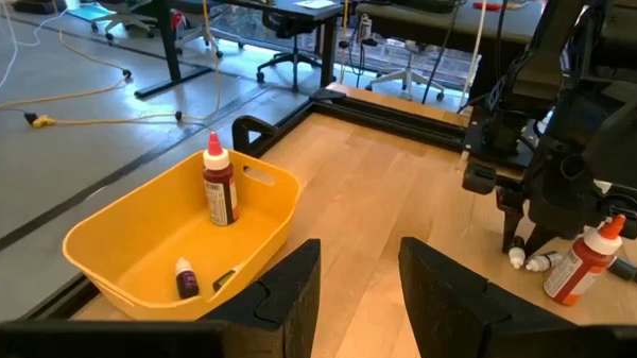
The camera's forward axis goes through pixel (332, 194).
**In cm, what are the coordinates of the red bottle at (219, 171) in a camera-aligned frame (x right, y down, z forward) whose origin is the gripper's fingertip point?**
-13.8, -4.5, 28.1

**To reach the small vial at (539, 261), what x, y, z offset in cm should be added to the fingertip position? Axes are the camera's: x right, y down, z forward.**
24.0, 6.3, 30.1

